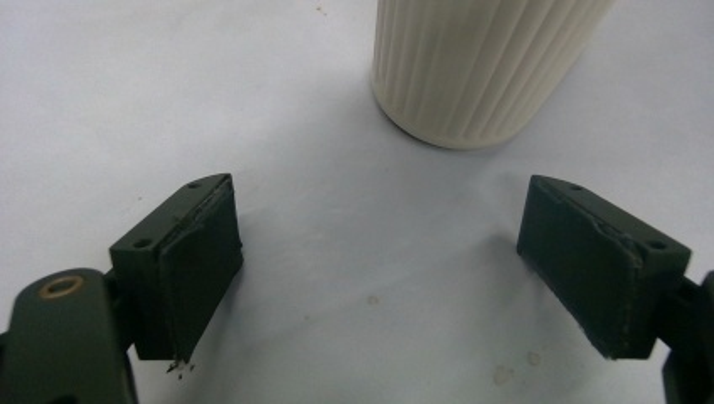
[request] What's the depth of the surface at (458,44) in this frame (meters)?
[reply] 0.087
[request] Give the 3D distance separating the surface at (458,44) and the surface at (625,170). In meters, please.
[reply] 0.070
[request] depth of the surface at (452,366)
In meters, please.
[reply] 0.093
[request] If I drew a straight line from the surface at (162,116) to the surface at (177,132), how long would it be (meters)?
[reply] 0.008
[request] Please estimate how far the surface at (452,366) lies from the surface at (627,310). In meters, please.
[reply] 0.045
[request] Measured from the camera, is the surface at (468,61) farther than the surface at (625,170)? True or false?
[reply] False.
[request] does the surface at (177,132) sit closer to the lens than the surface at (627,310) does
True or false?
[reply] False.
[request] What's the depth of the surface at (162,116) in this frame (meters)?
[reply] 0.120
